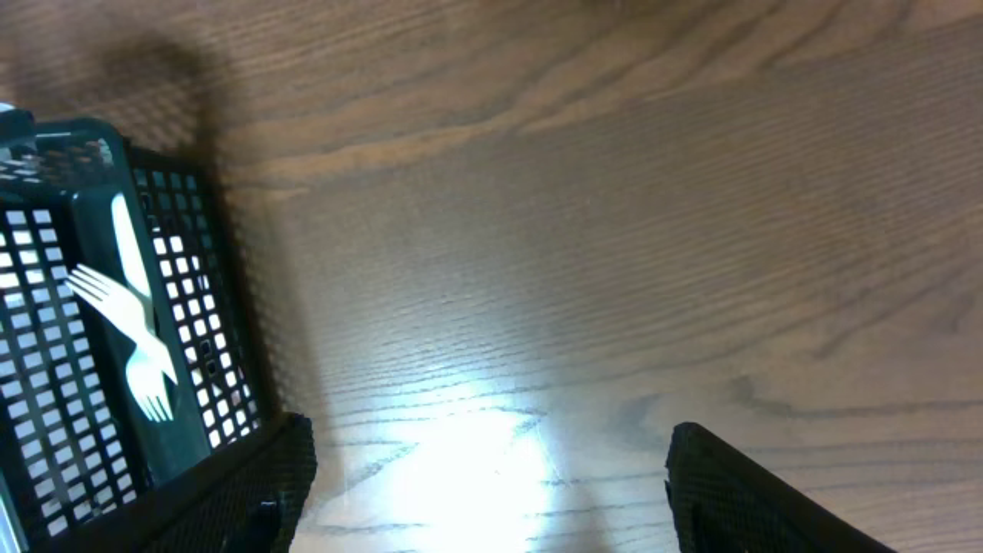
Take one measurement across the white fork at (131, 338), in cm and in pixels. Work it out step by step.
True span ≈ 10.4 cm
Edges: (89, 267), (170, 405)
Apparent span = √((170 - 89)² + (405 - 267)²) = 160 px
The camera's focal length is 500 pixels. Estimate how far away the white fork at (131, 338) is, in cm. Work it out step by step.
Distance from the camera = focal length · true span / apparent span = 500 · 10.4 / 160 = 32.5 cm
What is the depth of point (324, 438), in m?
0.347
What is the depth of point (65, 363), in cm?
31.3
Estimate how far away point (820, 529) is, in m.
0.057
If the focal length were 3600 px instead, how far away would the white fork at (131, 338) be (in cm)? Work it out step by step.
Distance from the camera = focal length · true span / apparent span = 3600 · 10.4 / 160 = 234.0 cm
